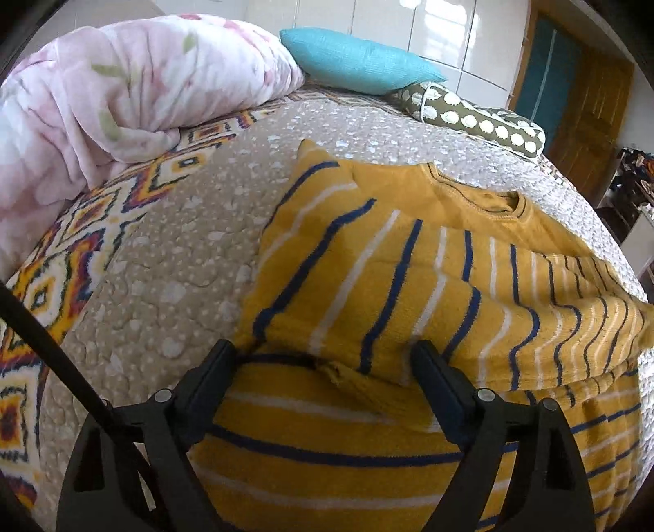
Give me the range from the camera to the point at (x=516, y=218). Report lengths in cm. 20.8
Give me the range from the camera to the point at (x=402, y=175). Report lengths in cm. 23.1
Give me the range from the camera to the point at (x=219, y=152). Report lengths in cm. 26.7
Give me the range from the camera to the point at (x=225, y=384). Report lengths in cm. 9.0
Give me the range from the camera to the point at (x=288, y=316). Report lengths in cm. 10.0
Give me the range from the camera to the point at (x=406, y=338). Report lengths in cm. 9.8
